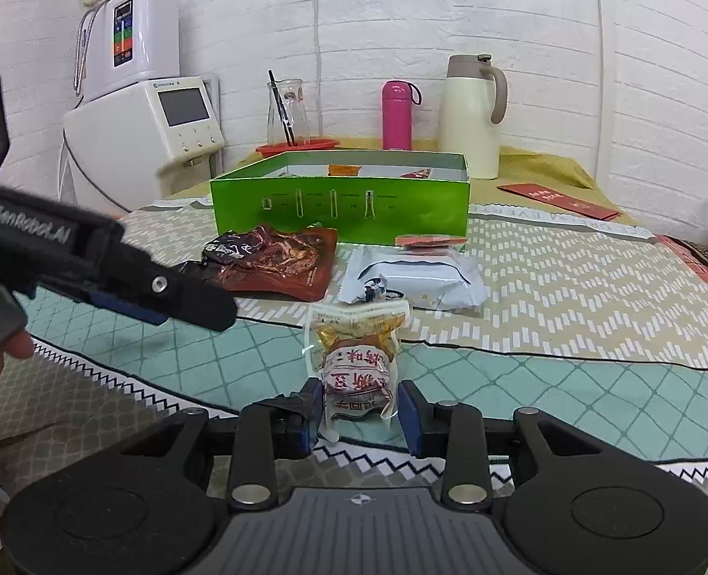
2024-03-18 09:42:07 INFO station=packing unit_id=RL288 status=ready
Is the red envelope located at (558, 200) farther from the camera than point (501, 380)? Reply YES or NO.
YES
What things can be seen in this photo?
There are several food packets, a green box, a pink bottle, a cream jug, a glass container and white appliances.
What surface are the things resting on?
They are on a table covered with a patterned cloth.
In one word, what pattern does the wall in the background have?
Brick
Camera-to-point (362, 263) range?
11.5 in
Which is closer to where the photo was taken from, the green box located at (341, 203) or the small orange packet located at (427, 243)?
the small orange packet
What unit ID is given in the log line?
RL288
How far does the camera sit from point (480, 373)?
7.7 in
